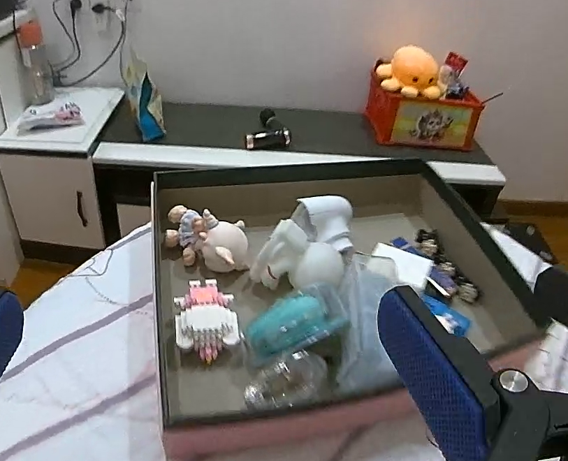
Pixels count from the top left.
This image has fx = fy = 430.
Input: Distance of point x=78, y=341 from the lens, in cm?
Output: 28.5 cm
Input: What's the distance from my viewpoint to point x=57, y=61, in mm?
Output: 1170 mm
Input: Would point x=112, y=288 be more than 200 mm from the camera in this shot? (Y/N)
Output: Y
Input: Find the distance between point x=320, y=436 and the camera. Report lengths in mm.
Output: 255 mm
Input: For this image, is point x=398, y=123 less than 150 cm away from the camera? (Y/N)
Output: Y
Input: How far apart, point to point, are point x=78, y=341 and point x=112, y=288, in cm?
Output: 5.9 cm
